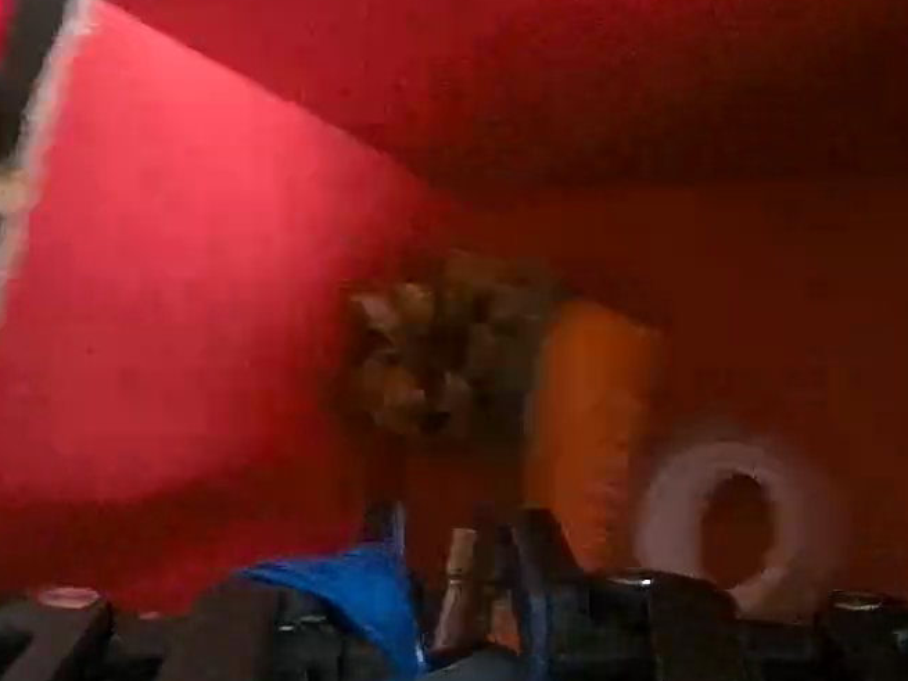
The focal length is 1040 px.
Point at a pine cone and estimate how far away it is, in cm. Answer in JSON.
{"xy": [447, 354], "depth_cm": 23.5}
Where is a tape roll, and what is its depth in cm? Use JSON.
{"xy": [735, 505], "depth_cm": 20.6}
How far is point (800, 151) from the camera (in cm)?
21.0
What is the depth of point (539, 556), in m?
0.110
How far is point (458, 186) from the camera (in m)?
0.281
